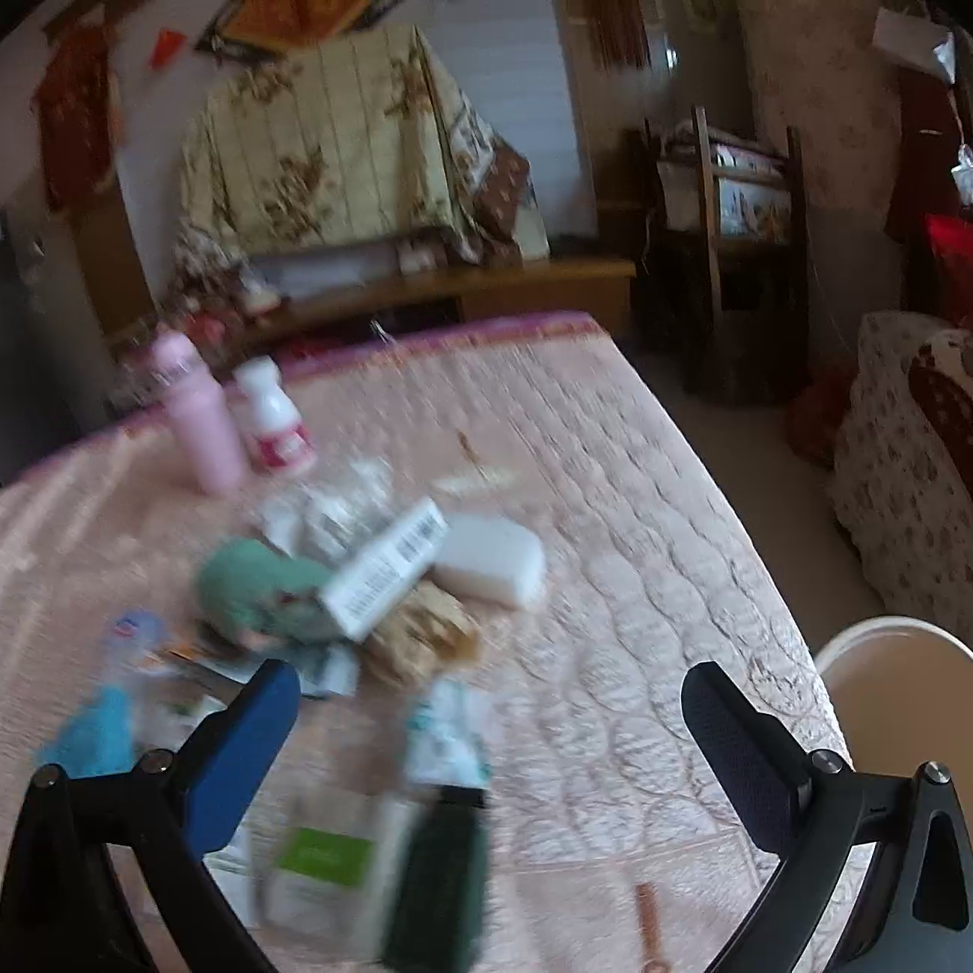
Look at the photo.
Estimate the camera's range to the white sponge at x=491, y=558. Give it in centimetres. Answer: Approximately 25.5cm.
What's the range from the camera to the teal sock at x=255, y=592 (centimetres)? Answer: It's about 19.8cm away.
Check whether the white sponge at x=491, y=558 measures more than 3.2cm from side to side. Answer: Yes.
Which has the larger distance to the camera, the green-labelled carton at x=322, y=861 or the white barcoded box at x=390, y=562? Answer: The white barcoded box is further away.
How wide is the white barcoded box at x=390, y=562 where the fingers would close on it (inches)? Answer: Something like 1.4in.
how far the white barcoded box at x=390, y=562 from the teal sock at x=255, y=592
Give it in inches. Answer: Straight line: 2.9in.
